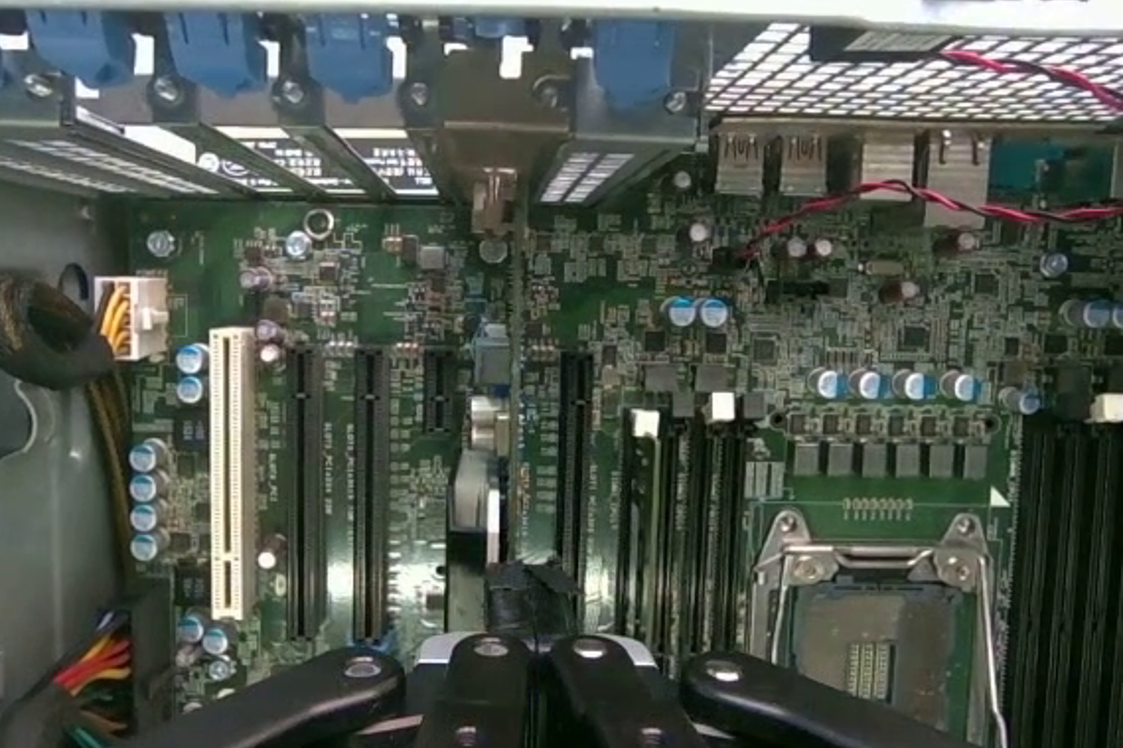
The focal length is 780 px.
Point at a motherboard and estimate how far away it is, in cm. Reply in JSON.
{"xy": [760, 443], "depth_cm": 23.7}
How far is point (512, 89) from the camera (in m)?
0.119
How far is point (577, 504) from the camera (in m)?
0.237
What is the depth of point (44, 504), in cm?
20.4
